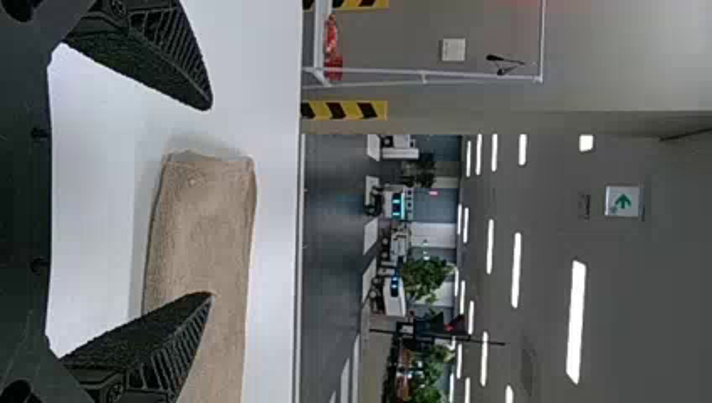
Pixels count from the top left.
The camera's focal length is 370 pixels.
Q1. Which of the spot at pixel (140, 281) and the spot at pixel (541, 314) is the camera farther from?
A1. the spot at pixel (541, 314)

Q2. Which of the spot at pixel (603, 289) and the spot at pixel (343, 360) is the camera farther from?
A2. the spot at pixel (343, 360)

Q3. Which of the spot at pixel (259, 309) and the spot at pixel (454, 177) is the camera farther from?
A3. the spot at pixel (454, 177)

Q4. Tell me how far into the scene the spot at pixel (586, 375) sits, measured from the camera. I need it in m.
A4. 3.53 m

Q5. In three-dimensional space, how far apart are the spot at pixel (541, 314) and the spot at pixel (343, 360), in m?
A5. 2.81 m

